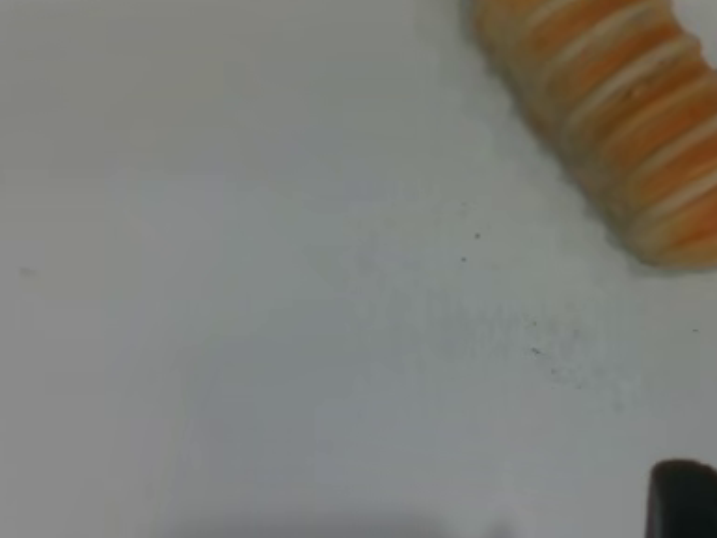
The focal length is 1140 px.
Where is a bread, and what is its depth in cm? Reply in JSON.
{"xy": [630, 80], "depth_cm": 38.9}
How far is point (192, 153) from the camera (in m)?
0.409
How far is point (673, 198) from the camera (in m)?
0.382
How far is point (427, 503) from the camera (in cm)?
39.0
